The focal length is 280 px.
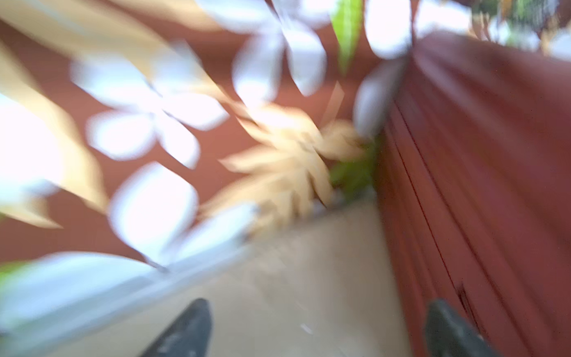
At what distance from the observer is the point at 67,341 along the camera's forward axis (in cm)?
24.9

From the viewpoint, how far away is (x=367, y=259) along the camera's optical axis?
0.346 m

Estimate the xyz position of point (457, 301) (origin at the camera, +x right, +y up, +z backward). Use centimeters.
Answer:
(12.2, -8.1, -18.7)

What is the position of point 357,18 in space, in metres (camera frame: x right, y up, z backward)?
(0.079, 0.163, -0.283)

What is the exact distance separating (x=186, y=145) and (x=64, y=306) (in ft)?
0.562

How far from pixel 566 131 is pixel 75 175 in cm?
32.0

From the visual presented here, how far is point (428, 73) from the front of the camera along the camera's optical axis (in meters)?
0.273

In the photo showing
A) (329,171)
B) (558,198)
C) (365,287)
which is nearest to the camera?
(558,198)

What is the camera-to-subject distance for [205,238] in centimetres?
33.6

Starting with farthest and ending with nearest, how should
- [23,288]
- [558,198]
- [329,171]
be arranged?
1. [329,171]
2. [23,288]
3. [558,198]

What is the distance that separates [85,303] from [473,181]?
348 millimetres

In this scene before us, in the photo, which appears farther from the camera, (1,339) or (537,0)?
(537,0)

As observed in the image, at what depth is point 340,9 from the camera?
26.6 cm

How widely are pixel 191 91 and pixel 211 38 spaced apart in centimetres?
4.4

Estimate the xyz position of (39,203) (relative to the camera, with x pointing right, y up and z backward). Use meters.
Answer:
(-0.177, -0.016, -0.225)

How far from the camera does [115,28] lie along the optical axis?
0.188 m

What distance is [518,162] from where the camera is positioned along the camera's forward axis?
152 millimetres

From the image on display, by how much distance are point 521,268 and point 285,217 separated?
28.8 cm

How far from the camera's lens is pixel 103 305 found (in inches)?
11.09

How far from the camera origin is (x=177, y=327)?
0.280 ft

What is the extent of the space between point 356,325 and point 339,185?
0.646ft

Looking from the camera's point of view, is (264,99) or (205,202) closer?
(264,99)

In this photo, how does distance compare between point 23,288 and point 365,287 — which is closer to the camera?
point 23,288
